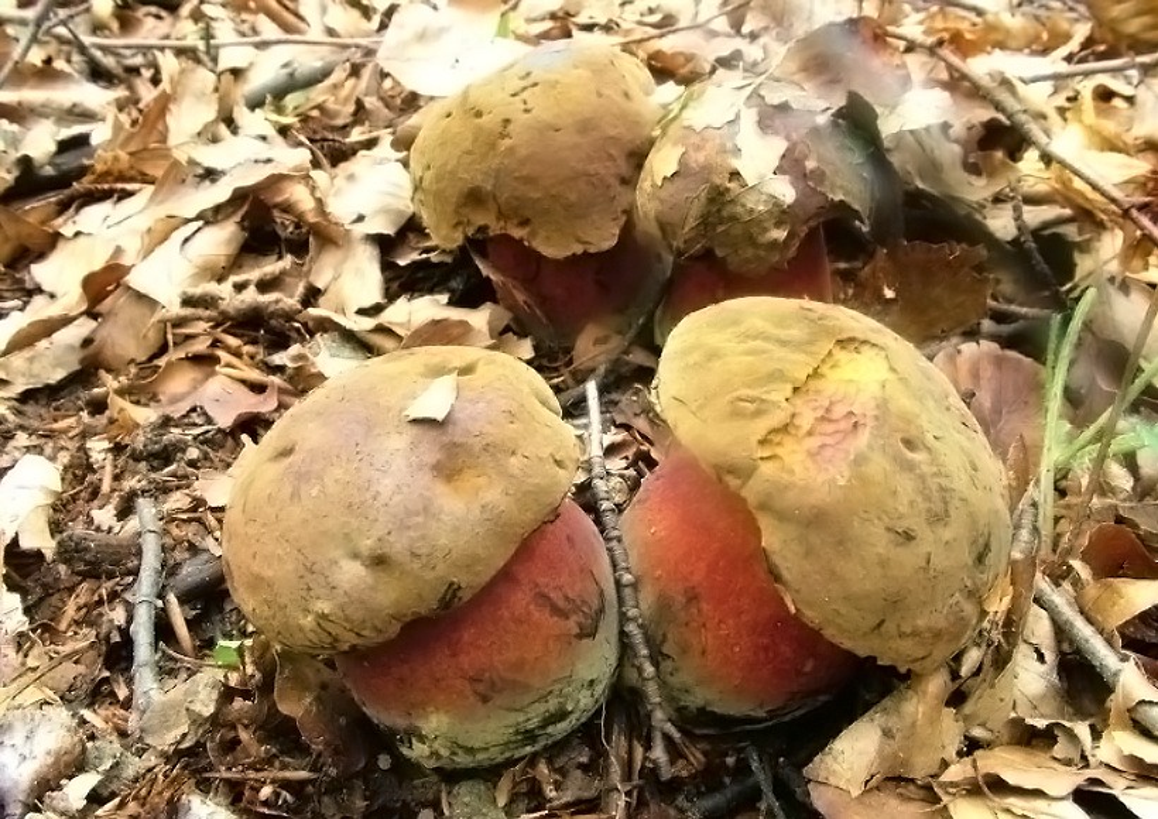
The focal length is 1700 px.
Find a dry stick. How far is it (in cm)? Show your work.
Position in the image: (629, 593)
Opposite edges: (589, 379), (668, 777)
Span in the image = sqrt((668 - 589)^2 + (777 - 379)^2) = 406 px
Actual span ≈ 9.3 cm
Distance from the camera = focal length * actual span / span in the image = 1700 * 9.3 / 406 = 38.9 cm
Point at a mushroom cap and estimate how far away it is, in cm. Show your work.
Position in the image: (846, 470)
Opposite edges: (711, 307), (973, 631)
Span in the image = sqrt((973 - 711)^2 + (631 - 307)^2) = 417 px
Actual span ≈ 8.5 cm
Distance from the camera = focal length * actual span / span in the image = 1700 * 8.5 / 417 = 34.7 cm
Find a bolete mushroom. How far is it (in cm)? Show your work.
Position in the image: (432, 554)
Opposite edges: (322, 387), (554, 737)
Span in the image = sqrt((554 - 322)^2 + (737 - 387)^2) = 420 px
Actual span ≈ 8.8 cm
Distance from the camera = focal length * actual span / span in the image = 1700 * 8.8 / 420 = 35.6 cm
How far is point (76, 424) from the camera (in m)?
0.494
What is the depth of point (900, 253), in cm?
48.3
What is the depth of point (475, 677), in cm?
36.0
